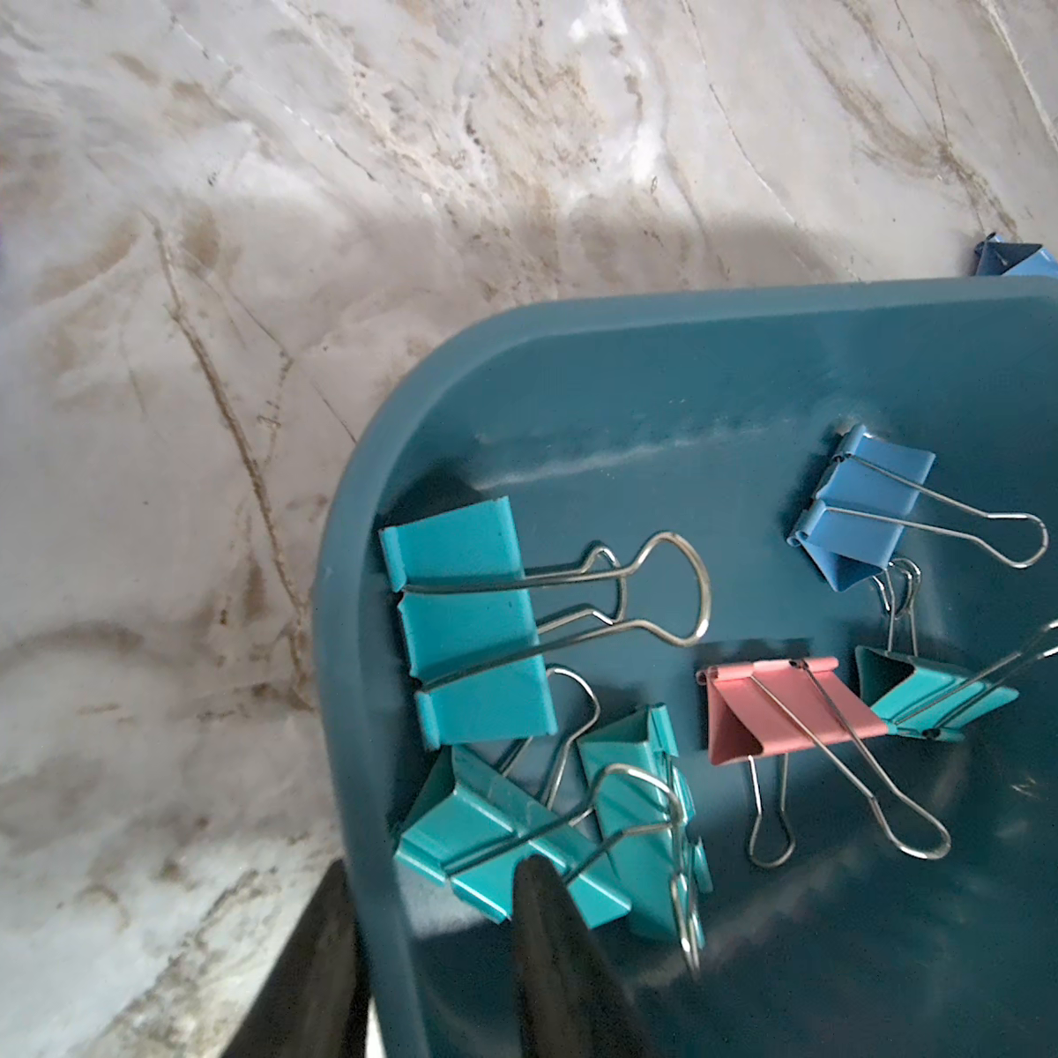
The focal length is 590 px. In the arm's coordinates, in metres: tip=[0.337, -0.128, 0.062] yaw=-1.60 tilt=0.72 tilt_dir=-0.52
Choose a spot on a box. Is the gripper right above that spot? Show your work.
Box: pixel (890, 366)
Where the gripper would land: (388, 826)
Gap right in the picture ≈ 0.133 m
Gap up in the picture ≈ 0.106 m
Picture right, in the arm's axes = (cos(yaw), sin(yaw)) = (cos(-1.60), sin(-1.60)) = (-0.029, -1.000)
Picture up, in the arm's axes = (-sin(yaw), cos(yaw)) = (1.000, -0.029)
Move = gap right · picture right + gap up · picture up = 0.133 · (-0.029, -1.000) + 0.106 · (1.000, -0.029) = (0.102, -0.136) m
Goal = tip + move = (0.337, -0.128) + (0.102, -0.136) = (0.439, -0.264) m
Length of the move = √(0.102² + (-0.136)²) = 0.170 m
Lined up (within 0.02 m)? 0.170 ≥ 0.02, so no
